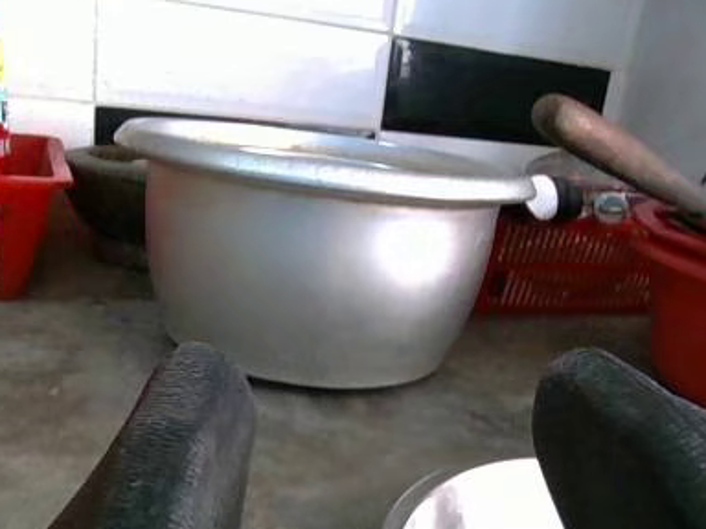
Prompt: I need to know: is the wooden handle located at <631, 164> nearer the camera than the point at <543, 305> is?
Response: Yes

